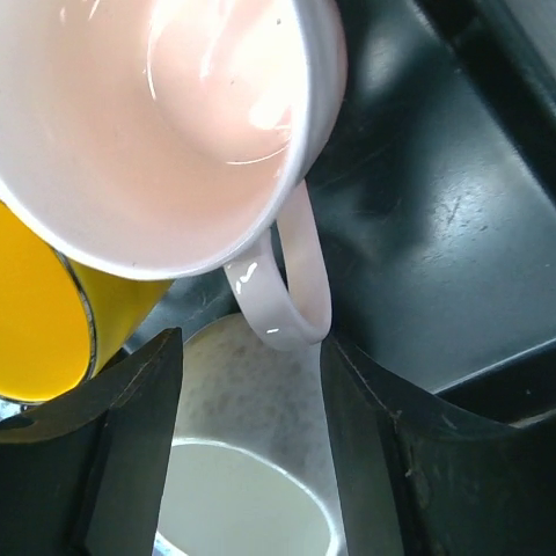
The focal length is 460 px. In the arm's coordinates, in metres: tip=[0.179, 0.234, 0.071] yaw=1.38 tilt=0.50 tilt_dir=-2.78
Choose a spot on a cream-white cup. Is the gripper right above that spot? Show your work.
Cream-white cup: at (45, 80)
Where the gripper would land: (289, 265)
Offset right in the image ≈ -0.059 m
Offset up in the image ≈ 0.077 m
Image right, in the arm's axes = (cos(yaw), sin(yaw)) = (cos(1.38), sin(1.38)) = (0.190, 0.982)
Image up, in the arm's axes = (-sin(yaw), cos(yaw)) = (-0.982, 0.190)
Move = offset right × image right + offset up × image up = -0.059 × (0.190, 0.982) + 0.077 × (-0.982, 0.190) = (-0.087, -0.043) m
New position = tip + move = (0.179, 0.234) + (-0.087, -0.043) = (0.092, 0.191) m
Length of the move = √((-0.087)² + (-0.043)²) = 0.097 m
Lined up (within 0.02 m)? 0.097 ≥ 0.02, so no
